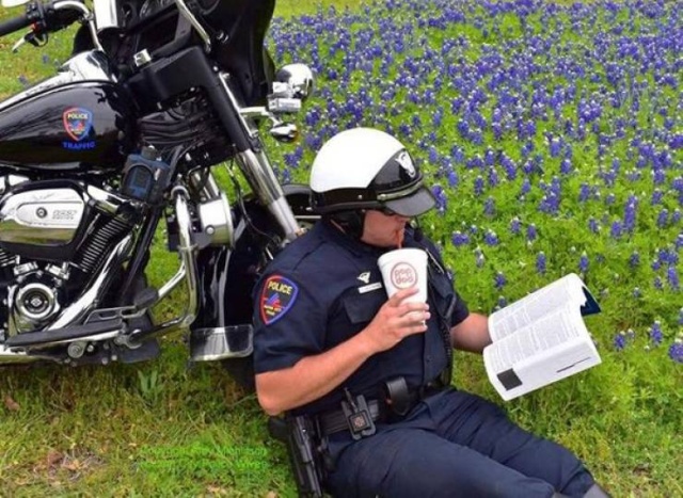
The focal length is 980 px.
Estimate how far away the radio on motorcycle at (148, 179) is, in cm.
370.7
